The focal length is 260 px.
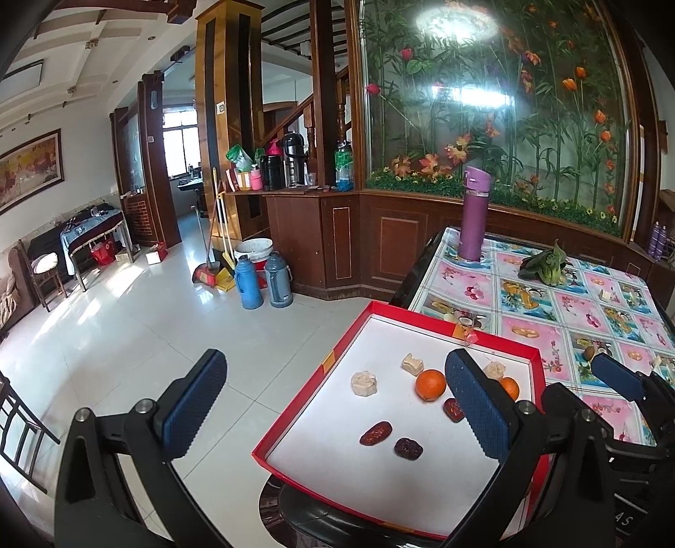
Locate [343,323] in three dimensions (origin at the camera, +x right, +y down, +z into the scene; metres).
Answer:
(0.054, 0.280, 1.577)

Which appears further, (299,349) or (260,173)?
(260,173)

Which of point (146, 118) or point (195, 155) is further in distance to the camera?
point (195, 155)

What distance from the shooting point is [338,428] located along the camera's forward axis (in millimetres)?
225

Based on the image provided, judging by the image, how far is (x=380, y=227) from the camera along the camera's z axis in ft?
5.036

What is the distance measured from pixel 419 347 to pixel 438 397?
0.301 ft

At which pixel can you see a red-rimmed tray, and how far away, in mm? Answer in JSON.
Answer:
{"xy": [295, 404], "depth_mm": 227}

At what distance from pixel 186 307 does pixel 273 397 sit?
1.122m

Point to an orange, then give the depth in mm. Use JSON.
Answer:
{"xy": [430, 384], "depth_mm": 235}

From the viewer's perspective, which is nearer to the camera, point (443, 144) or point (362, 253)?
point (443, 144)

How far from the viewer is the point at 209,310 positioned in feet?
5.671

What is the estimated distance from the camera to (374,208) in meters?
1.495

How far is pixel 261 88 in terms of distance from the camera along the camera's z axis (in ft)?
5.602

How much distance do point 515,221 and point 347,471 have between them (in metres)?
1.417

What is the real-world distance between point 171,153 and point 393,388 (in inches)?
213.16

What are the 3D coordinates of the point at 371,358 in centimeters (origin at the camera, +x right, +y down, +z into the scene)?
(4.5, 9.9, 30.8)

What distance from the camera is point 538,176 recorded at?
1035 millimetres

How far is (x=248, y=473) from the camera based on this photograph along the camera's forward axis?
0.751m

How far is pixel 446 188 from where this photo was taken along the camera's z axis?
4.270 feet
